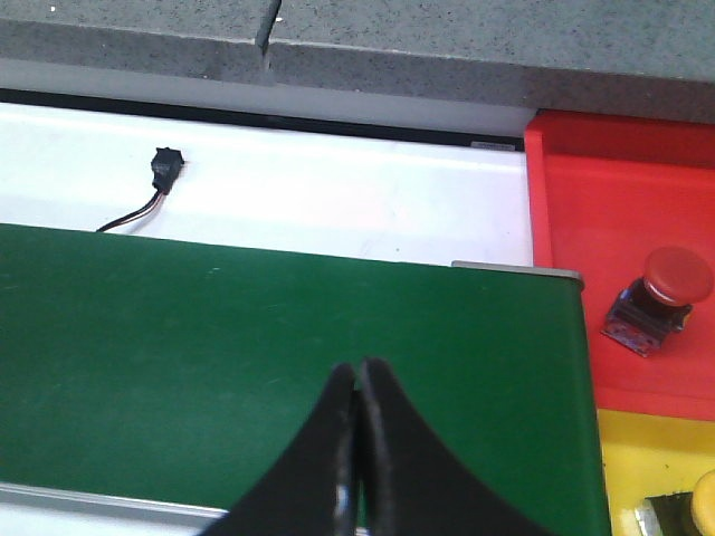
Taken left-right from the claw, the red tray located at <621, 187> is located 217 mm right.
The picture puts the red tray located at <621, 187> at a depth of 462 mm.
To point right at the yellow tray located at <654, 455>, I need to shift 179 mm right and 163 mm down.
